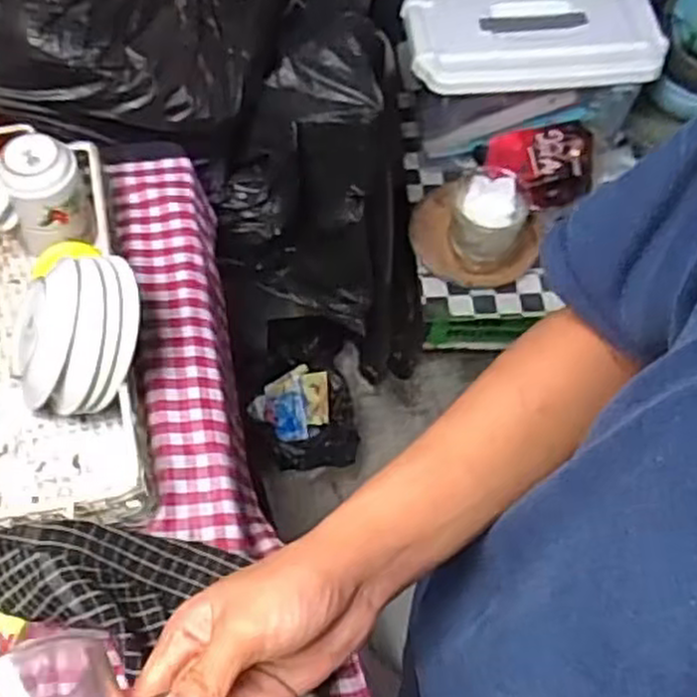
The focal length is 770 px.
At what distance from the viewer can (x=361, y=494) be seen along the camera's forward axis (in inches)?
15.66

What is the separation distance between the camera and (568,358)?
1.474ft

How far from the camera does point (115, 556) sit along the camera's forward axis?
0.618 m

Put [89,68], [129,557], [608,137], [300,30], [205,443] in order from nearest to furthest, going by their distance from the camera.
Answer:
[129,557] → [205,443] → [89,68] → [300,30] → [608,137]

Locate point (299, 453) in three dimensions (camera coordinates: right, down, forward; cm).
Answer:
(-9.1, 19.4, 139.5)

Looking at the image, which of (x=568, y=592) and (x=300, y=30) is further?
(x=300, y=30)

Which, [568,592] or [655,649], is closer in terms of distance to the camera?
[655,649]

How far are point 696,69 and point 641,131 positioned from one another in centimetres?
12.3

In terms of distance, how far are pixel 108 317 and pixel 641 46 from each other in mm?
1038

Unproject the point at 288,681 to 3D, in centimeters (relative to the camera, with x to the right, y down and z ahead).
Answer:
(-3.0, 16.8, 37.6)

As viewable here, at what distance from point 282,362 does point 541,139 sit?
58.7 centimetres

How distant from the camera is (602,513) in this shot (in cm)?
32.6

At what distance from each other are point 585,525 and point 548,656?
2.63 inches

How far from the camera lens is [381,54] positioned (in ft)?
3.644

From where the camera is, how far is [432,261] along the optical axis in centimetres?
133.0

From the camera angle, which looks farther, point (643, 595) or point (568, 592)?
point (568, 592)

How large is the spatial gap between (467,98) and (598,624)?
1.146 meters

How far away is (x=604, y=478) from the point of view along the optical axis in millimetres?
326

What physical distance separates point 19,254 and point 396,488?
2.047 feet

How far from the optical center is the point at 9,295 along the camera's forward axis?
81.9cm

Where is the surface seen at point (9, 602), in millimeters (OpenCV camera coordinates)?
(-272, 204, 583)

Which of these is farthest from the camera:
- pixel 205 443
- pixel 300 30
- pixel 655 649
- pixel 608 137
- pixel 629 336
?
pixel 608 137

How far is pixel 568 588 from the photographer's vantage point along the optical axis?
342 millimetres
